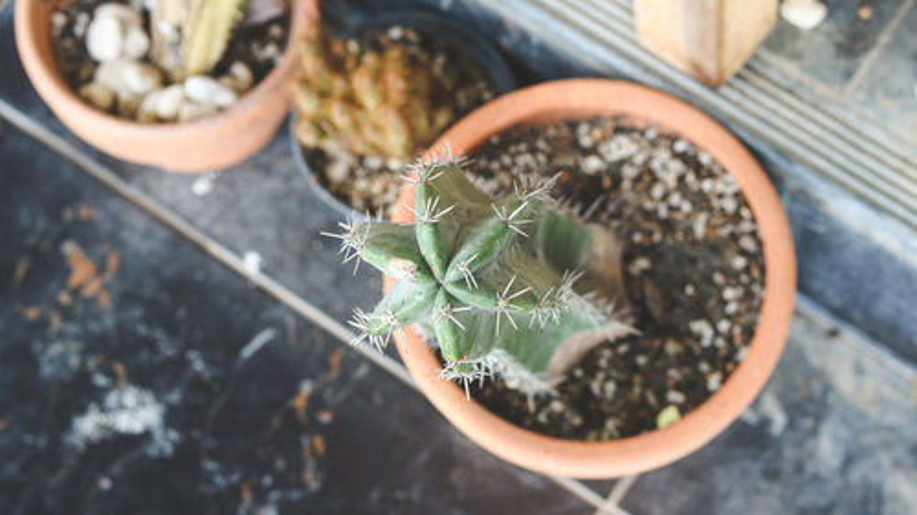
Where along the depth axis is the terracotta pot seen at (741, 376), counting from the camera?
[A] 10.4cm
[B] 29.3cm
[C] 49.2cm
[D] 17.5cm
C
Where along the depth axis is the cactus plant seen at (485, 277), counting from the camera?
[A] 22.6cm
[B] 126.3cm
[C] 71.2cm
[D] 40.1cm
D
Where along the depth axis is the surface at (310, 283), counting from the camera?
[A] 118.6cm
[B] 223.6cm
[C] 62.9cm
C
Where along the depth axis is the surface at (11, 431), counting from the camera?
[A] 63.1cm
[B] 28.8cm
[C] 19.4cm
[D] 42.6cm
A
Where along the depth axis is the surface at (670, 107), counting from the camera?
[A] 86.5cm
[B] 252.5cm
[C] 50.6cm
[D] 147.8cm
C
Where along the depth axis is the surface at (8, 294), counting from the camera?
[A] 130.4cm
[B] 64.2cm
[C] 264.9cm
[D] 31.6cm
B
